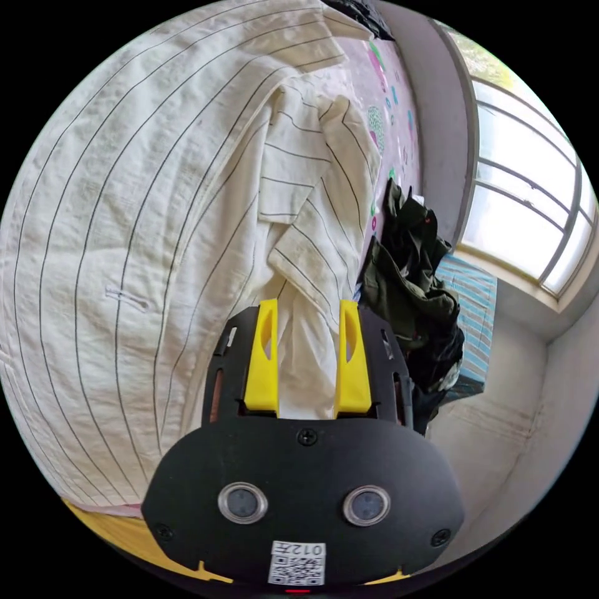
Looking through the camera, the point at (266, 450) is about 43 mm away.
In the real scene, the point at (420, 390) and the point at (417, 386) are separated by 19 mm, point to point.
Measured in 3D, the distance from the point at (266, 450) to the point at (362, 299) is 330 mm.
